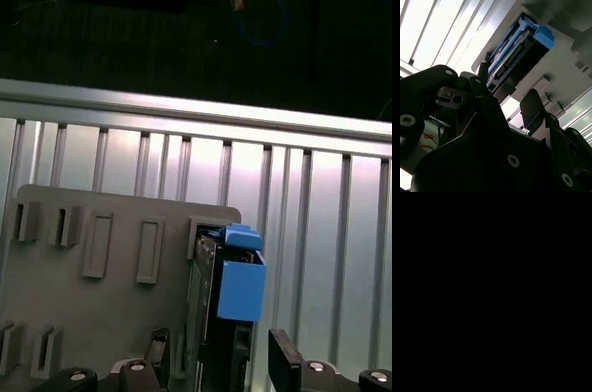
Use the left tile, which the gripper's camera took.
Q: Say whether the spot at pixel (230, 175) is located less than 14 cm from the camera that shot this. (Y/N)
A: N
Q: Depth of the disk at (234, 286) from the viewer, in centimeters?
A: 14.6
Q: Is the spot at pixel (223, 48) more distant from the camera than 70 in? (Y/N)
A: N
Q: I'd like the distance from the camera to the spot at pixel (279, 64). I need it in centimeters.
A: 116.6
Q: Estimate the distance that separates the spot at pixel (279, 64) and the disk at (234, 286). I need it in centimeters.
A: 117.9
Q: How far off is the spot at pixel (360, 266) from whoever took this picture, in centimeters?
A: 31.1
